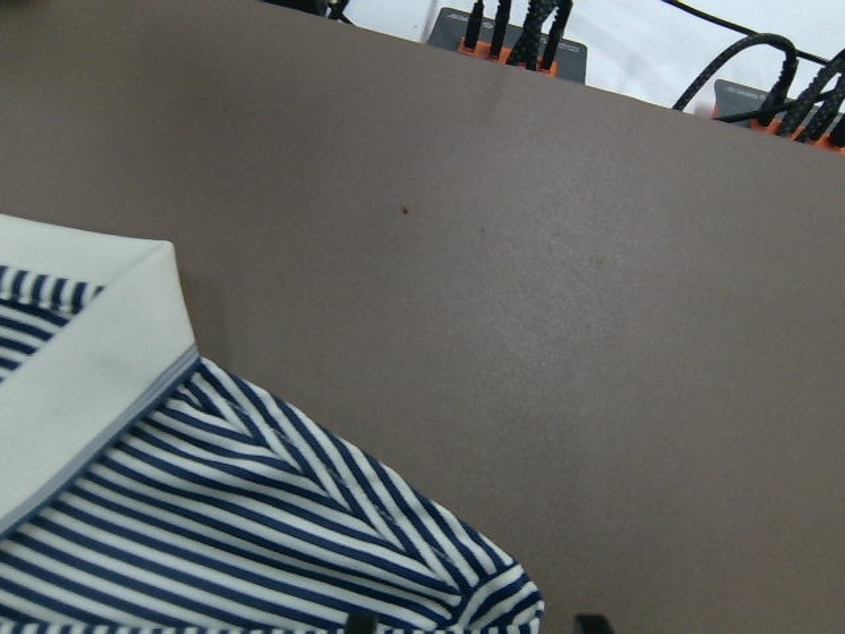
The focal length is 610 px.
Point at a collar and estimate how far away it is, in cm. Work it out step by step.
Location: (107, 369)
Opposite edges: (11, 375), (184, 375)
Apparent size = 184 − 11 = 173 px
Real size ≈ 5.6 cm
Distance = focal length × real size / apparent size = 610 × 5.6 / 173 = 19.7 cm
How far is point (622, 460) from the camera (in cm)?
21.1
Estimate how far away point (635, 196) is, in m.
0.25
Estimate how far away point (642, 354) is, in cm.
22.4
